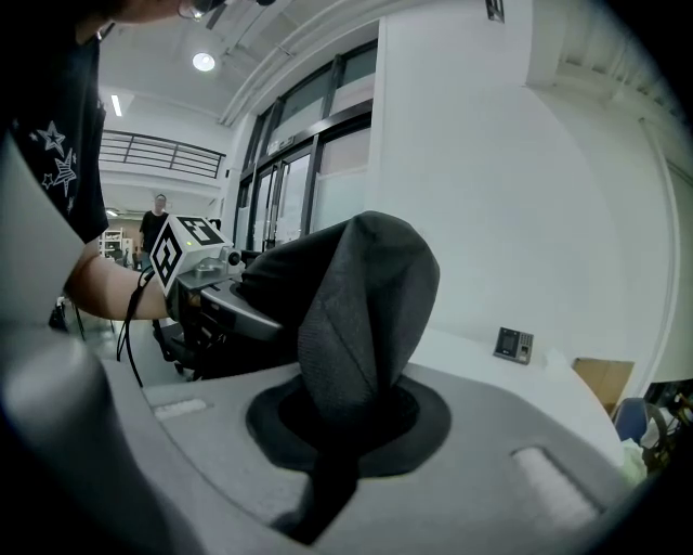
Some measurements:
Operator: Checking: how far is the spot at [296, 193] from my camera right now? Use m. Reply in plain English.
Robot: The spot at [296, 193] sits about 1.97 meters away.
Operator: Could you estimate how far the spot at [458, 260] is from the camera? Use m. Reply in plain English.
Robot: 0.77 meters.
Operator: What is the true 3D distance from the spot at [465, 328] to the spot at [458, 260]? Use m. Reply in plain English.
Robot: 0.36 meters
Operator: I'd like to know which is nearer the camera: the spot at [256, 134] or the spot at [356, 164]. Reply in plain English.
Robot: The nearer one is the spot at [356, 164].
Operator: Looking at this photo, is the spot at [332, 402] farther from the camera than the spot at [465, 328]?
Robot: Nope.
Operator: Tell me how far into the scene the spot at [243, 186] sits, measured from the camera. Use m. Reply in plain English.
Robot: I'd estimate 3.01 meters.
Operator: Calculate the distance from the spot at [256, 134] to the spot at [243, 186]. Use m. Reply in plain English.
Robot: About 1.34 meters.
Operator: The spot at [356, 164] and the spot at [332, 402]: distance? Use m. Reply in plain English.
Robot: approx 1.85 meters
